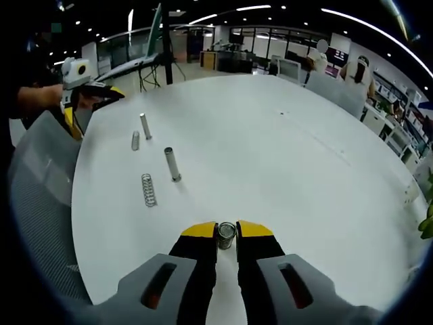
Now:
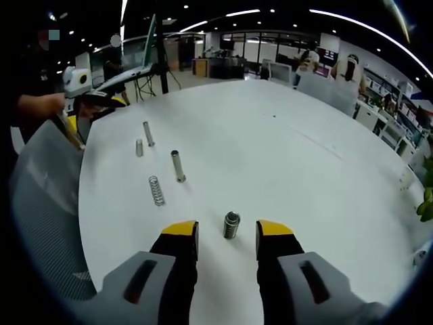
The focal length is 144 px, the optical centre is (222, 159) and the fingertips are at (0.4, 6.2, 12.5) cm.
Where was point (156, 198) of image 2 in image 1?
[147, 198]
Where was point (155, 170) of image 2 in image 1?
[149, 167]
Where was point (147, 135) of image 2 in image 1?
[145, 128]
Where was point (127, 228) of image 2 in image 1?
[117, 228]
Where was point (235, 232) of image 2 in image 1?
[231, 243]
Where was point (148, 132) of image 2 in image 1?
[145, 125]
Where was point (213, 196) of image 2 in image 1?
[209, 198]
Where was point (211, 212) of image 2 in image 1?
[205, 215]
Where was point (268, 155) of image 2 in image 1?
[272, 156]
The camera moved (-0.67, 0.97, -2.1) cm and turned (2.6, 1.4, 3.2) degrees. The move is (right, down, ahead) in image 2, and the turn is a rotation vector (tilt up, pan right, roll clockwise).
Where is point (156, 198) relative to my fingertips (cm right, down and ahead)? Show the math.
In image 1: (147, 198)
Lens distortion: too large to triangulate
Depth ≈ 20.0 cm
Right of the camera ≈ -10.2 cm
Down from the camera ≈ 6.0 cm
Offset = (right, down, depth) - fingertips = (-10.2, 6.0, 20.0) - (0.4, 6.2, 12.5) = (-10.6, -0.2, 7.5) cm
Between the fingers? no
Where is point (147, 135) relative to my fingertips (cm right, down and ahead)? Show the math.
In image 1: (145, 128)
Lens distortion: too large to triangulate
Depth ≈ 28.4 cm
Right of the camera ≈ -16.4 cm
Down from the camera ≈ -5.5 cm
Offset = (right, down, depth) - fingertips = (-16.4, -5.5, 28.4) - (0.4, 6.2, 12.5) = (-16.8, -11.7, 15.9) cm
Between the fingers? no
